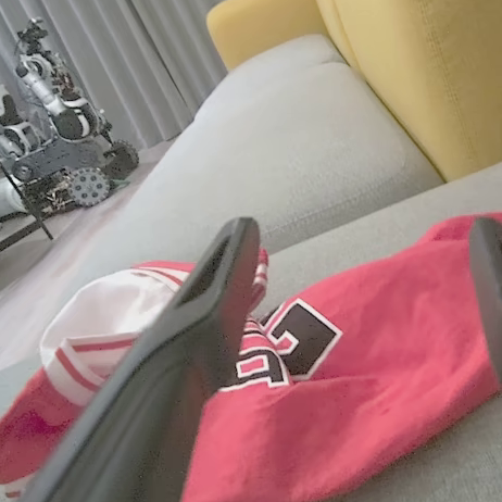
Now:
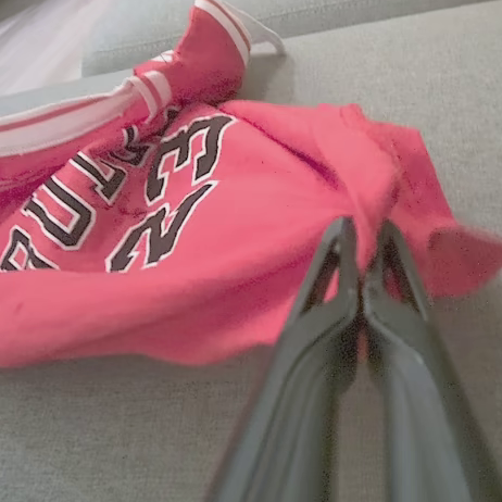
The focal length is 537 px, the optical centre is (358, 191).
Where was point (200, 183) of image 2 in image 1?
hidden
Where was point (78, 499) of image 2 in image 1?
out of view
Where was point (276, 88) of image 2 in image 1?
hidden
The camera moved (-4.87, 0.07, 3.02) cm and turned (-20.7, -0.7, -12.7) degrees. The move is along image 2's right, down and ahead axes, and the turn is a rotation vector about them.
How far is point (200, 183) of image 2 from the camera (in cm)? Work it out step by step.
Same point in image 1: hidden, so can't triangulate
Depth ≈ 25.3 cm
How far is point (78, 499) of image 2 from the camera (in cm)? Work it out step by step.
Same point in image 1: out of view, so can't triangulate
Depth ≈ 20.4 cm
